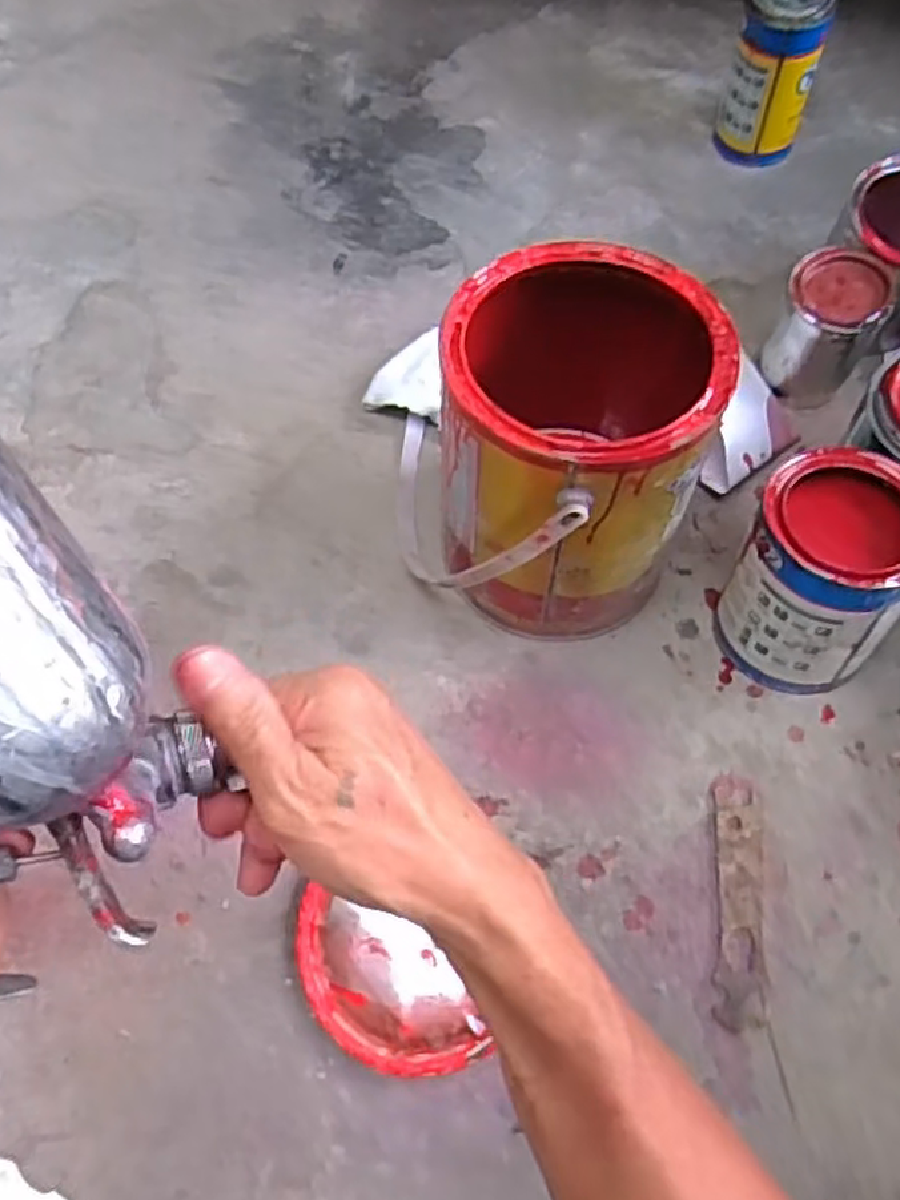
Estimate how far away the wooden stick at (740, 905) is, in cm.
58.4
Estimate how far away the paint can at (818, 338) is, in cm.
70.3
